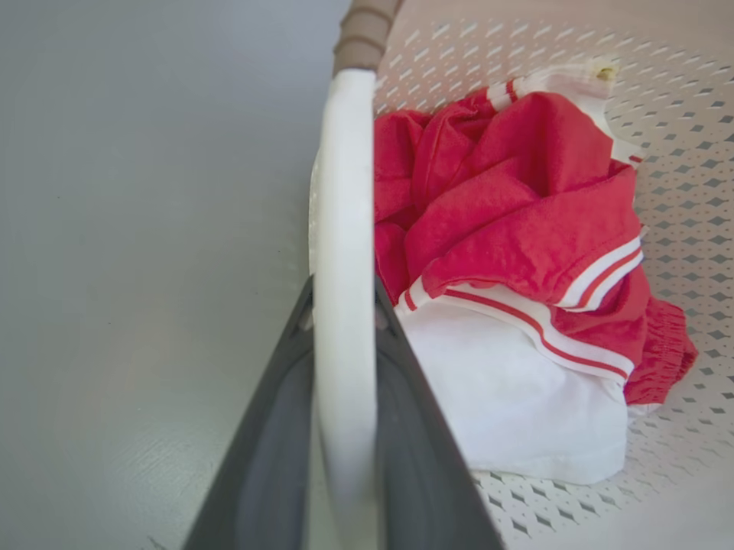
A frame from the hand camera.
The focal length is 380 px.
depth reading for the point at (410, 198): 21.1 centimeters.
the point at (577, 362) distance to camera: 18.9 centimeters.
the point at (595, 42) distance from lens: 18.8 centimeters.
camera depth of the point at (669, 345): 22.4 centimeters.
est. distance the point at (577, 362) to the point at (475, 267): 6.9 centimeters.
camera depth of the point at (475, 267): 17.8 centimeters.
the point at (446, 304) distance from viewpoint: 18.7 centimeters.
the point at (494, 331) range from camera: 18.4 centimeters.
